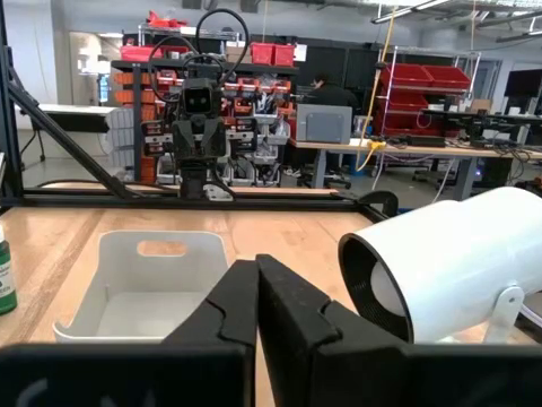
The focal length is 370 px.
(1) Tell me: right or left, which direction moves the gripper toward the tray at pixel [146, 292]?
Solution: left
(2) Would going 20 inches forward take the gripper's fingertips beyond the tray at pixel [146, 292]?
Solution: yes
